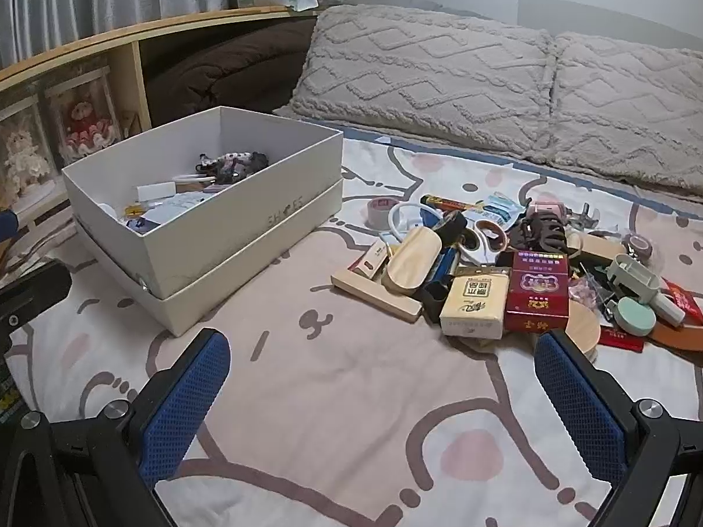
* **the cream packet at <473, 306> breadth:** 5 centimeters
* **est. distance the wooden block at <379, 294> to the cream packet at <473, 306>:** 10 centimeters
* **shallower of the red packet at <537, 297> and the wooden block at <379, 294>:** the red packet
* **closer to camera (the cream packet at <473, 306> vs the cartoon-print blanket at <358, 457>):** the cartoon-print blanket
